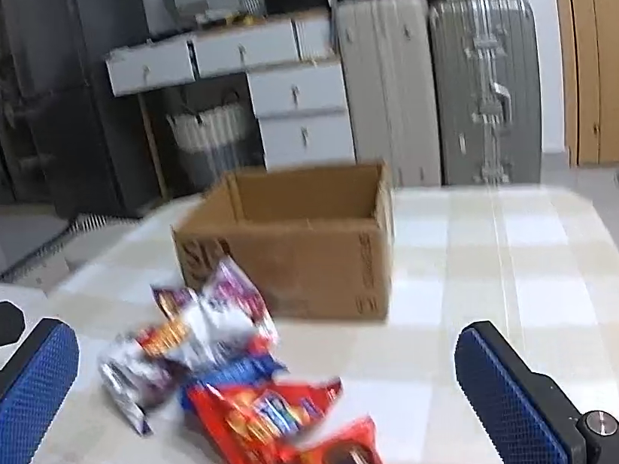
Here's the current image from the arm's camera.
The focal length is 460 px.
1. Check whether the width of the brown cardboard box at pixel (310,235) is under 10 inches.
yes
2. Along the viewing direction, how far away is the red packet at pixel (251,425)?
10.4 inches or so.
